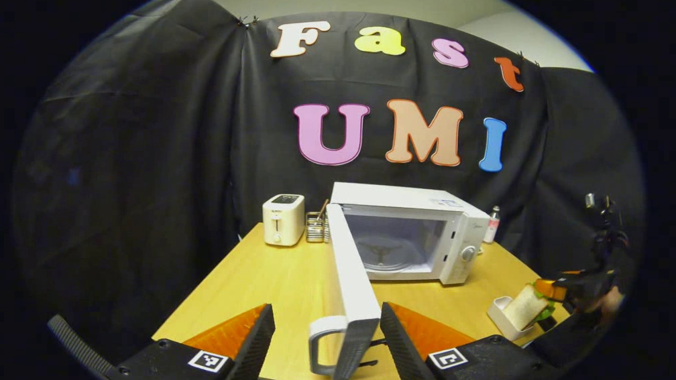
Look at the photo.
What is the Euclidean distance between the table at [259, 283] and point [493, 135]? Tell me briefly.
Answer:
Roughly 44.4 inches in a straight line.
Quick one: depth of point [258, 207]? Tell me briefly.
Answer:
Roughly 35.2 inches from the viewpoint.
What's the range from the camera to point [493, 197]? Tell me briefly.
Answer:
Around 32.1 inches.
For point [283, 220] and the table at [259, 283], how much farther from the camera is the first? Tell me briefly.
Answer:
Around 7.7 inches deeper.
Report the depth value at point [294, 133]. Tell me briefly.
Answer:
Point [294, 133] sits about 33.2 inches away.
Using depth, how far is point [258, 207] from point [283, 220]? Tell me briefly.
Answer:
Estimated: 11.7 inches.
